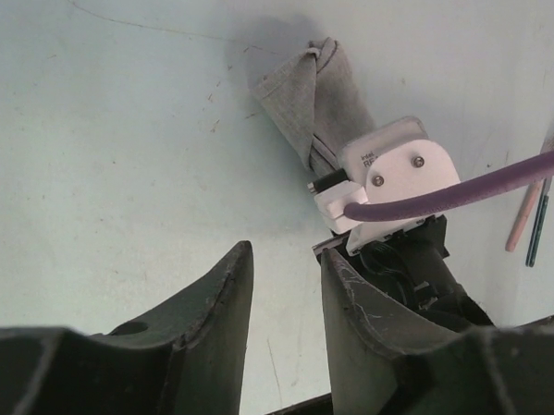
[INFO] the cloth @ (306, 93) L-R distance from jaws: 1.6 cm to the right.
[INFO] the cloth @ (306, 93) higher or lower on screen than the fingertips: Higher.
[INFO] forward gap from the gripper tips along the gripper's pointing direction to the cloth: 16.8 cm.
